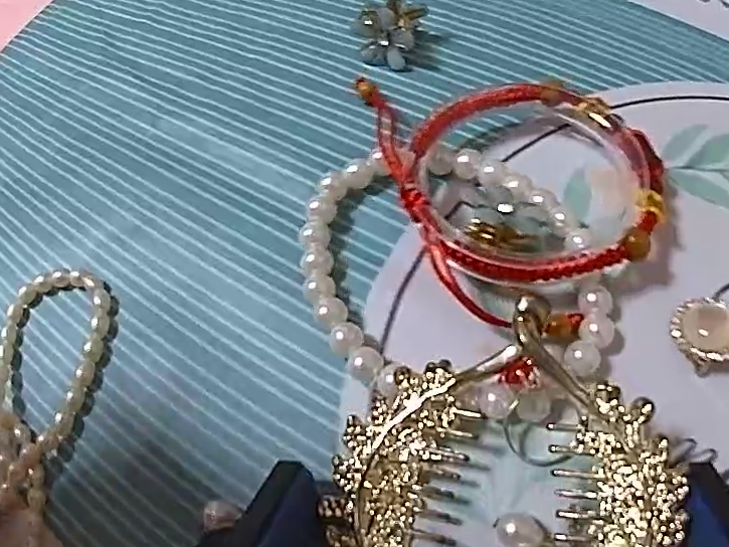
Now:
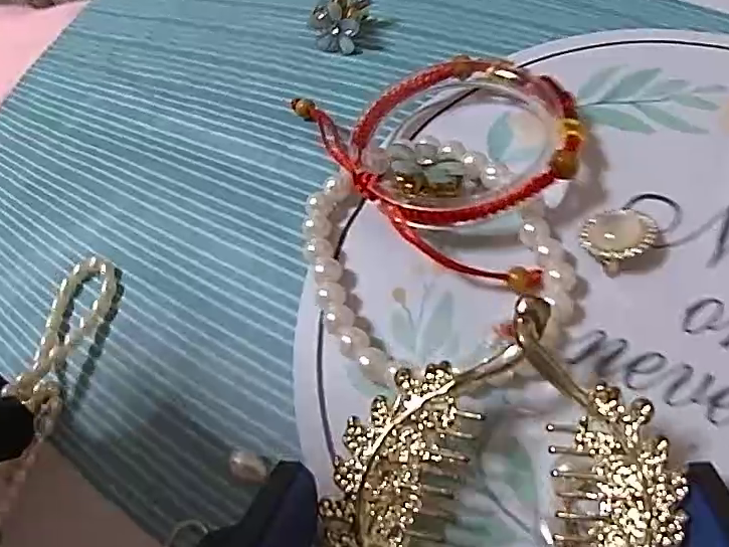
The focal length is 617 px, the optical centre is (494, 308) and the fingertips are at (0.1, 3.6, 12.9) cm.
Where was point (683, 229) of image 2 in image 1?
out of view
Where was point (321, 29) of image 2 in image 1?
[365, 37]
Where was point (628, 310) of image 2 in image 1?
[719, 415]
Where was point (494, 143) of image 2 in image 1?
[571, 200]
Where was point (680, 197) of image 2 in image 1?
out of view
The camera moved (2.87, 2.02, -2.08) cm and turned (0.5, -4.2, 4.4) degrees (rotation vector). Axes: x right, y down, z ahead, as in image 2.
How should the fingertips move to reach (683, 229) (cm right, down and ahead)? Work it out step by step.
Match in image 1: out of view, so can't triangulate
Depth by eye ≈ 15.4 cm
Right of the camera ≈ 4.9 cm
Down from the camera ≈ -2.0 cm
From the fingertips = (right, down, depth) - fingertips = (4.9, -2.0, 15.4) - (0.1, 3.6, 12.9) = (4.8, -5.6, 2.5) cm
Between the fingers? no
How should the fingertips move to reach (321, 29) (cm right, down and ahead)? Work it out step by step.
Match in image 1: (365, 37)
Lens distortion: too large to triangulate
Depth by eye ≈ 19.4 cm
Right of the camera ≈ -6.1 cm
Down from the camera ≈ -9.8 cm
From the fingertips = (right, down, depth) - fingertips = (-6.1, -9.8, 19.4) - (0.1, 3.6, 12.9) = (-6.2, -13.4, 6.5) cm
Between the fingers? no
